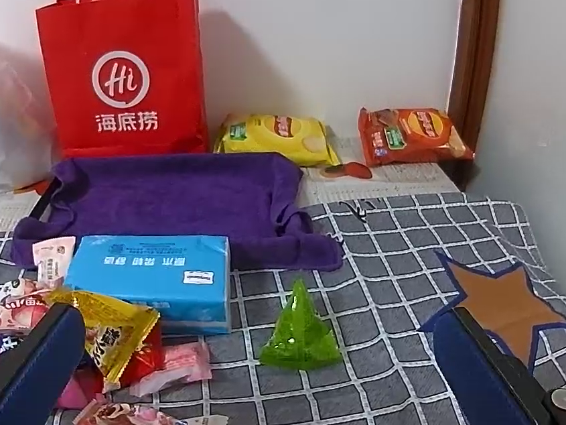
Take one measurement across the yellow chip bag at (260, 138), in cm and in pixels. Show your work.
Actual size ~ 17.1 cm
Endpoints: (219, 135), (329, 143)
Size in the image = sqrt((329 - 219)**2 + (143 - 135)**2) = 110 px
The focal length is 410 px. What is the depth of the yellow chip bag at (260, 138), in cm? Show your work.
Distance from the camera = focal length * actual size / size in the image = 410 * 17.1 / 110 = 63.7 cm
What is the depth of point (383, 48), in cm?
66.6
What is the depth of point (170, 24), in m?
0.495
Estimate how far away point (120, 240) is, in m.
0.391
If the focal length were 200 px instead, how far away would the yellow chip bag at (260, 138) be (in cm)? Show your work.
Distance from the camera = focal length * actual size / size in the image = 200 * 17.1 / 110 = 31.1 cm
